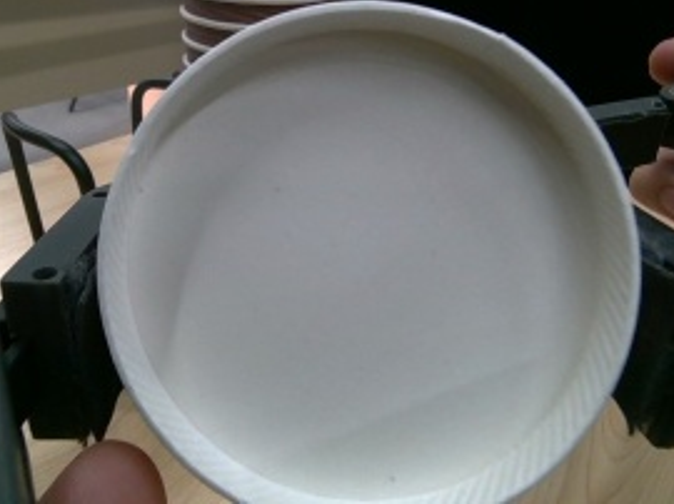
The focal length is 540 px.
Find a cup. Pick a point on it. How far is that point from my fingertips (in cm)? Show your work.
Where the fingertips would meet: pixel (335, 241), depth ~ 11.4 cm
Cup: pixel (360, 268), depth ~ 8.2 cm
Forward = object depth - fingertip depth = 8.2 - 11.4 = -3.2 cm
Right of the fingertips ~ 0.1 cm
Down from the fingertips ~ 0.2 cm
Total distance = sqrt(forward**2 + right**2 + down**2) = sqrt((-3.2)**2 + 0.1**2 + 0.2**2) = 3.2 cm
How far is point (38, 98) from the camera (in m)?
1.560
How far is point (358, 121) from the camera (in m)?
0.082
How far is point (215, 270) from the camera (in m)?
0.082
